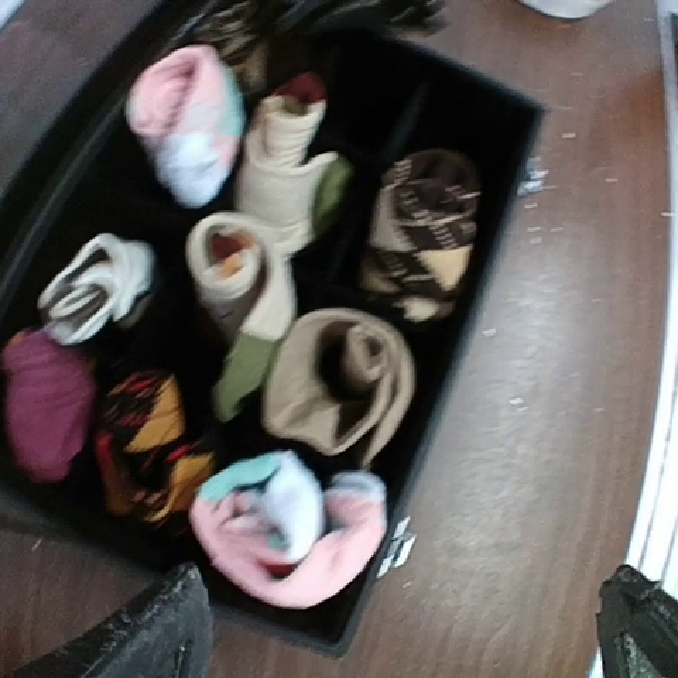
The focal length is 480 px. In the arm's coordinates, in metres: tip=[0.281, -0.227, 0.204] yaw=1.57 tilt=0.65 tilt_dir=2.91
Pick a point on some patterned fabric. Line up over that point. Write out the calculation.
Patterned fabric: at (424, 226)
Where the gripper would land: (362, 523)
Gap right in the image ≈ 0.029 m
Gap up in the image ≈ 0.145 m
Image right, in the arm's axes = (cos(yaw), sin(yaw)) = (cos(1.57), sin(1.57)) = (0.001, 1.000)
Image up, in the arm's axes = (-sin(yaw), cos(yaw)) = (-1.000, 0.001)
Move = gap right · image right + gap up · image up = 0.029 · (0.001, 1.000) + 0.145 · (-1.000, 0.001) = (-0.145, 0.029) m
Goal = tip + move = (0.281, -0.227) + (-0.145, 0.029) = (0.136, -0.198) m
Distance to move = √((-0.145)² + 0.029²) = 0.148 m
Already lined up (within 0.02 m)? 0.148 ≥ 0.02, so no
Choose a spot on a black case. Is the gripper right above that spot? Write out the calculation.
Black case: at (399, 99)
Where the gripper would land: (362, 523)
Gap right in the image ≈ 0.023 m
Gap up in the image ≈ 0.276 m
Image right, in the arm's axes = (cos(yaw), sin(yaw)) = (cos(1.57), sin(1.57)) = (0.001, 1.000)
Image up, in the arm's axes = (-sin(yaw), cos(yaw)) = (-1.000, 0.001)
Move = gap right · image right + gap up · image up = 0.023 · (0.001, 1.000) + 0.276 · (-1.000, 0.001) = (-0.276, 0.023) m
Goal = tip + move = (0.281, -0.227) + (-0.276, 0.023) = (0.005, -0.204) m
Distance to move = √((-0.276)² + 0.023²) = 0.277 m
Lined up (within 0.02 m)? 0.277 ≥ 0.02, so no
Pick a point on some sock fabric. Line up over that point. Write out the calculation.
Sock fabric: at (185, 106)
Where the gripper would land: (362, 523)
Gap right in the image ≈ -0.092 m
Gap up in the image ≈ 0.184 m
Image right, in the arm's axes = (cos(yaw), sin(yaw)) = (cos(1.57), sin(1.57)) = (0.001, 1.000)
Image up, in the arm's axes = (-sin(yaw), cos(yaw)) = (-1.000, 0.001)
Move = gap right · image right + gap up · image up = -0.092 · (0.001, 1.000) + 0.184 · (-1.000, 0.001) = (-0.184, -0.092) m
Goal = tip + move = (0.281, -0.227) + (-0.184, -0.092) = (0.097, -0.319) m
Distance to move = √((-0.184)² + (-0.092)²) = 0.206 m
Already lined up (within 0.02 m)? 0.206 ≥ 0.02, so no
